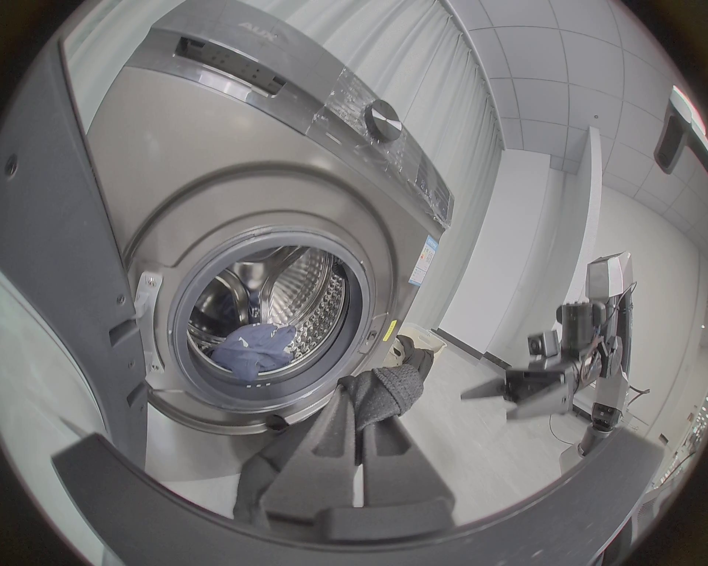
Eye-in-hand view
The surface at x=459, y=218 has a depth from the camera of 60.5 in.
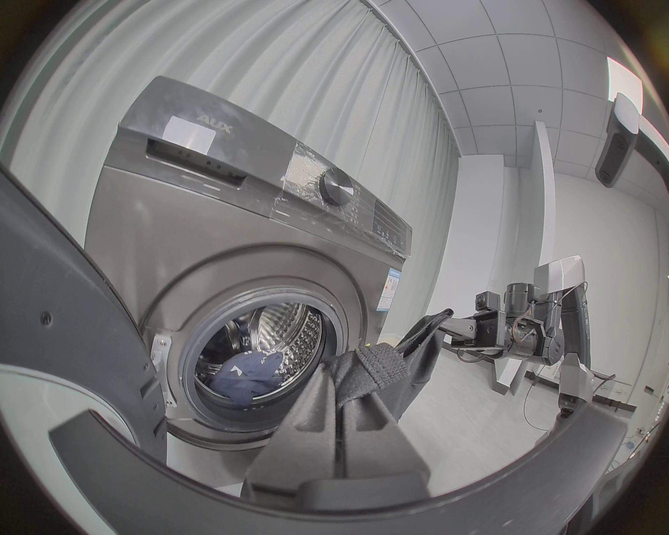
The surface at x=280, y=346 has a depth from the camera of 21.4 in.
